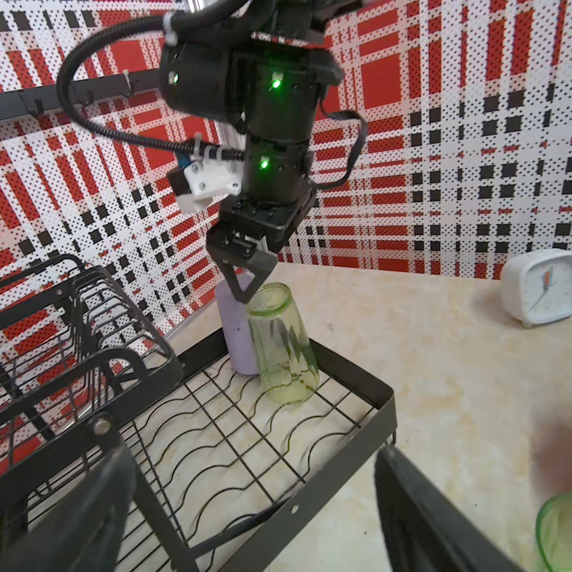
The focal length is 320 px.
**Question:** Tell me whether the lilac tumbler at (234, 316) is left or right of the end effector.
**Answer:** I'm going with left.

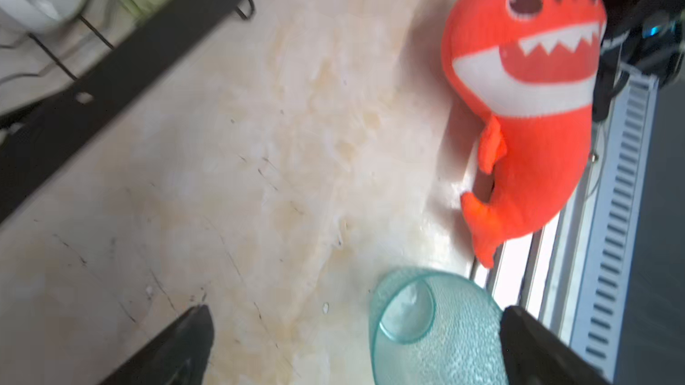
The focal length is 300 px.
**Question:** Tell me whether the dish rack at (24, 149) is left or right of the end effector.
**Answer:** I'm going with left.

